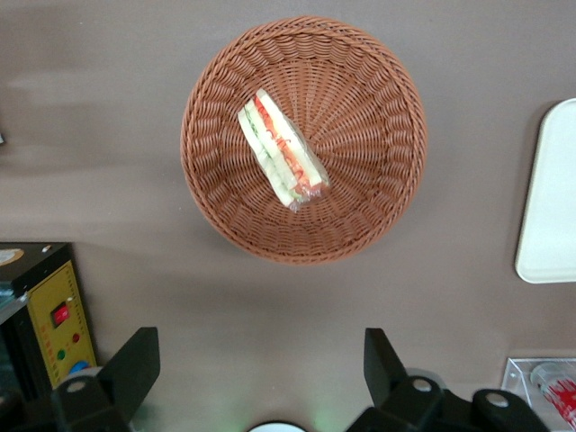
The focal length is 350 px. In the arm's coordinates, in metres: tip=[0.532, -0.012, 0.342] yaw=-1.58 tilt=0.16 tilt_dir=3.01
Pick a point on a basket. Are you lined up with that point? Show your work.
Basket: at (333, 78)
Spot straight below the gripper: (284, 181)
Error right in the picture ≈ 0.062 m
Error up in the picture ≈ 0.132 m
Picture right, in the arm's axes = (cos(yaw), sin(yaw)) = (cos(-1.58), sin(-1.58)) = (-0.009, -1.000)
Picture up, in the arm's axes = (-sin(yaw), cos(yaw)) = (1.000, -0.009)
Move = error right * picture right + error up * picture up = 0.062 * (-0.009, -1.000) + 0.132 * (1.000, -0.009) = (0.131, -0.063) m
Goal = tip + move = (0.532, -0.012) + (0.131, -0.063) = (0.663, -0.075) m
Distance to move = sqrt(0.131^2 + (-0.063)^2) = 0.145 m
Lined up (within 0.02 m)? 0.145 >= 0.02, so no
